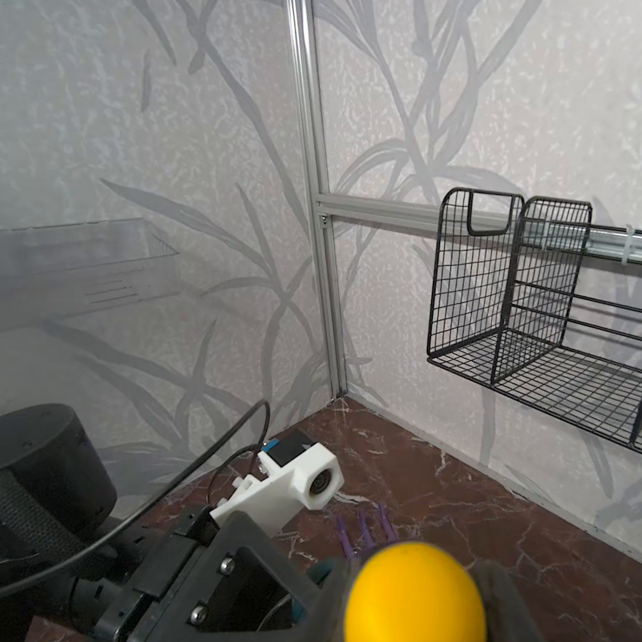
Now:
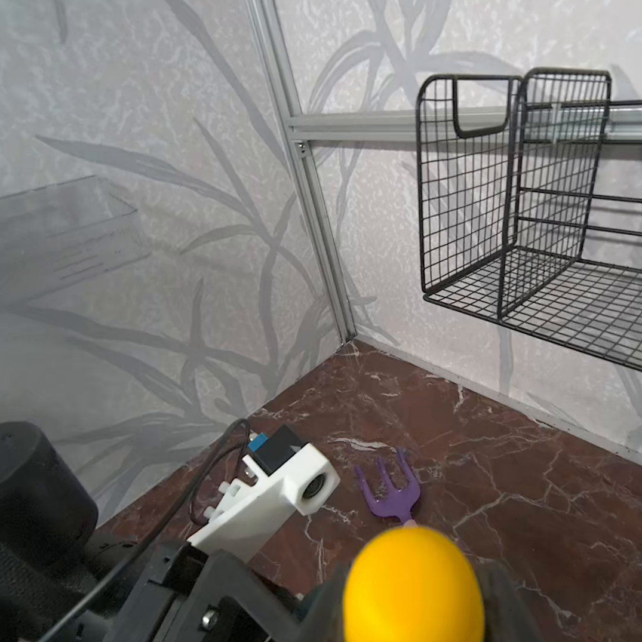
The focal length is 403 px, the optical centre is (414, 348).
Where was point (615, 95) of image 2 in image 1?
[594, 220]
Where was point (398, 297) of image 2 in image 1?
[393, 361]
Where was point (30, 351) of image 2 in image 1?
[44, 365]
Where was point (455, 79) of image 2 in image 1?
[472, 192]
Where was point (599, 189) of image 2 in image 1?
[579, 290]
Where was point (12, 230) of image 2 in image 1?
[59, 254]
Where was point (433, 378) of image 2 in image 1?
[418, 441]
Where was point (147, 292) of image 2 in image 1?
[163, 326]
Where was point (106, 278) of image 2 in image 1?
[130, 308]
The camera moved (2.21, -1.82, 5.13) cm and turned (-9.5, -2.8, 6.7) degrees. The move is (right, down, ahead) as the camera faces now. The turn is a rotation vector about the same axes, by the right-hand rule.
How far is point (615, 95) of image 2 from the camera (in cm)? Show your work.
Same point in image 1: (594, 220)
Lens distortion: small, but non-square pixels can throw off triangulation
Depth: about 38.7 cm
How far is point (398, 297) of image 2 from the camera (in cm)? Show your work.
Same point in image 1: (393, 361)
Lens distortion: small
Without the rotation = (393, 361) rotated by (9.5, 2.8, -6.7) degrees = (410, 295)
Parallax in x = 410 - 398 = 12 px
Pixels from centre = 410 - 414 = -4 px
Depth = (focal length * move right - pixels from centre * move ahead) / parallax = (403 * 2.21 - (-4) * 5.13) / 12 = (890.63 - (-20.52)) / 12 = 911.15 / 12 = 75.9 cm
